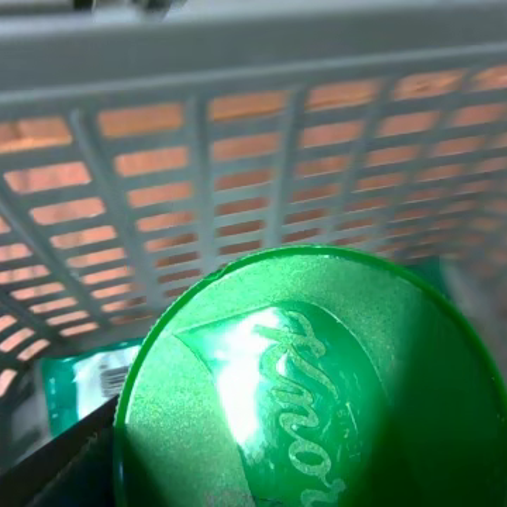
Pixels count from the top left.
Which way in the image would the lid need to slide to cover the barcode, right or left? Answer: Left
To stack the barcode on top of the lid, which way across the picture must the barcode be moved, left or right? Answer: Right
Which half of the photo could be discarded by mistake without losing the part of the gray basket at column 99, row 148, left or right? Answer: Right
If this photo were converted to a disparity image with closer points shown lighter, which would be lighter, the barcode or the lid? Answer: The lid
